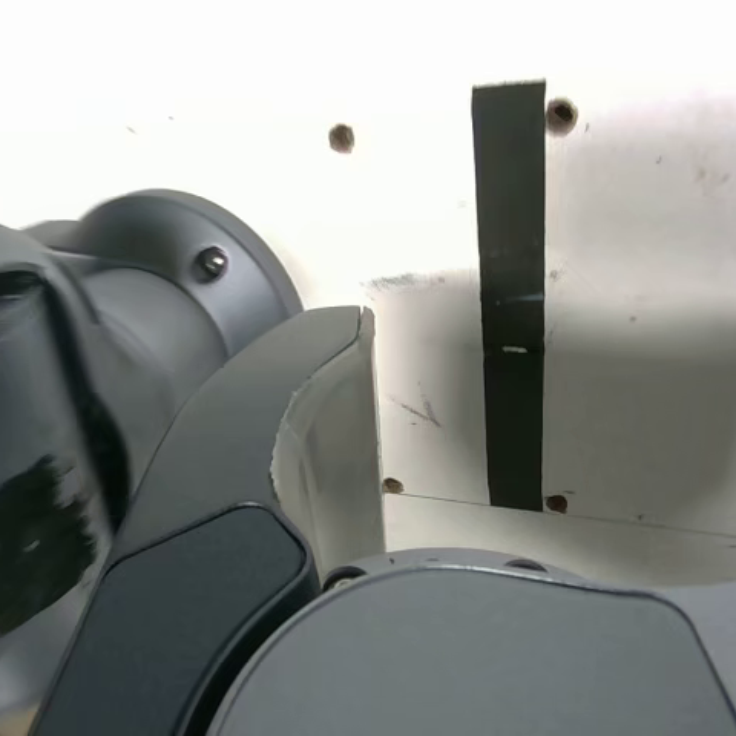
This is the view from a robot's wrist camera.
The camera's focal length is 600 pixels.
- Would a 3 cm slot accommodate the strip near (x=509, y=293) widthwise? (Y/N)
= Y
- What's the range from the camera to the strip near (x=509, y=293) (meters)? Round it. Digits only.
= 0.19
